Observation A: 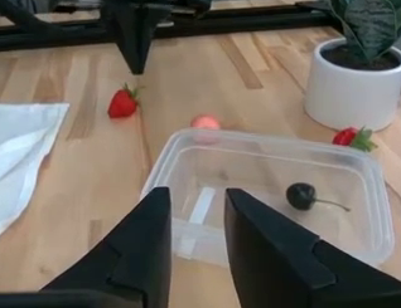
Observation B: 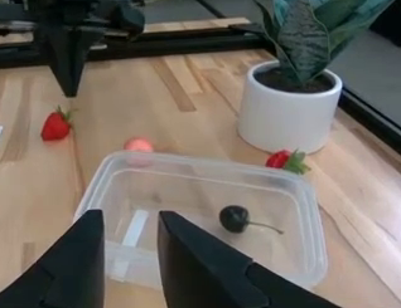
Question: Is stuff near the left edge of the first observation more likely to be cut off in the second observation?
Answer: yes

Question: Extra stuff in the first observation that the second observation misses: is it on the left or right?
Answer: left

